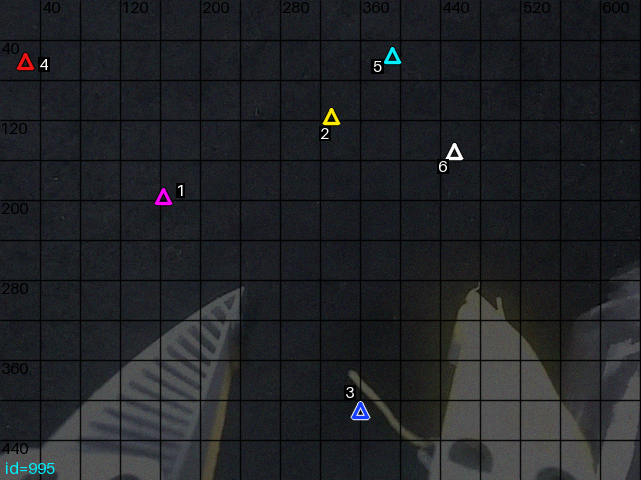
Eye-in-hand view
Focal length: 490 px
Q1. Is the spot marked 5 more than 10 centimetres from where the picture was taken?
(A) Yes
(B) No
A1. A

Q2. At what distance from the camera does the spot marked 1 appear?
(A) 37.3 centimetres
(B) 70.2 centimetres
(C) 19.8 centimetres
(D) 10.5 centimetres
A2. C

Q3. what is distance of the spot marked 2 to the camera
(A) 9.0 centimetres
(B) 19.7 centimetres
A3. B

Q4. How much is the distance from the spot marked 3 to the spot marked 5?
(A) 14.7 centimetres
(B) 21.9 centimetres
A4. A

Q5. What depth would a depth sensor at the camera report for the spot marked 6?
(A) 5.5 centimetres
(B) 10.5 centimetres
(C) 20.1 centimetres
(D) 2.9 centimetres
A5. C

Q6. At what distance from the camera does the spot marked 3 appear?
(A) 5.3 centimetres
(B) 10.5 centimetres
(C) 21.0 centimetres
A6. C

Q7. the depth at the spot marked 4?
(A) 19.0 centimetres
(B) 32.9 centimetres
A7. A

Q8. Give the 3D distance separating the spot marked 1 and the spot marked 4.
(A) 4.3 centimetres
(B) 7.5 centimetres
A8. B

